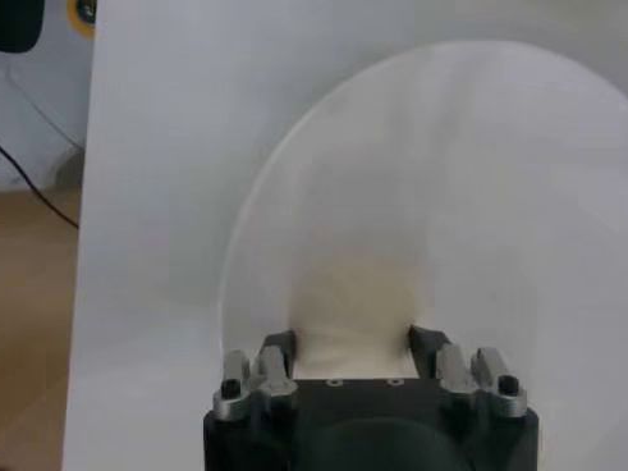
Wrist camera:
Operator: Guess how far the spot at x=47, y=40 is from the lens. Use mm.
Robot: 702 mm.
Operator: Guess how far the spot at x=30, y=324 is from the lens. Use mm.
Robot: 988 mm.
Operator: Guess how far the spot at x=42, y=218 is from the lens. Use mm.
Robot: 977 mm.
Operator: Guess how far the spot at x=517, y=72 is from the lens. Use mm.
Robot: 237 mm.
